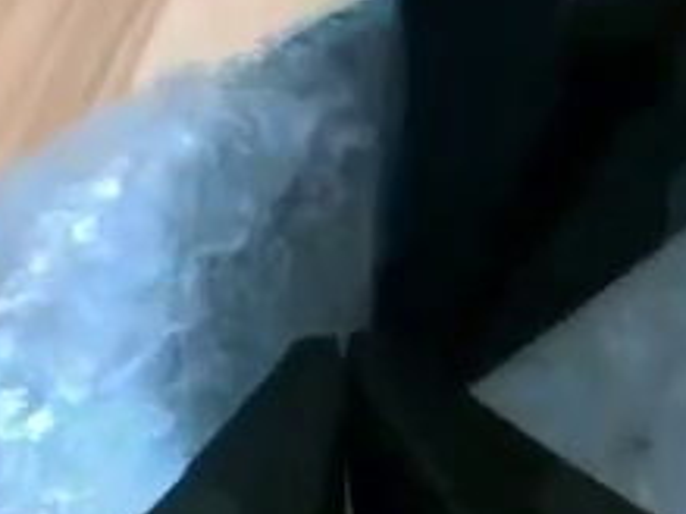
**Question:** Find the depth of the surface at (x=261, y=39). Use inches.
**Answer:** 9.7 in

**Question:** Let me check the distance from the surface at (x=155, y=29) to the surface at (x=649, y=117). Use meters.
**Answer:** 0.170 m

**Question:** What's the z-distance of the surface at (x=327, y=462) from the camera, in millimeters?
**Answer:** 78 mm

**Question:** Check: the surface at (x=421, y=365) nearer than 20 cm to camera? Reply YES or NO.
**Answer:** YES

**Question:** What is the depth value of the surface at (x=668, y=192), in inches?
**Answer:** 3.9 in

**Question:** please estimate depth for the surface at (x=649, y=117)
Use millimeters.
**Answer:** 92 mm

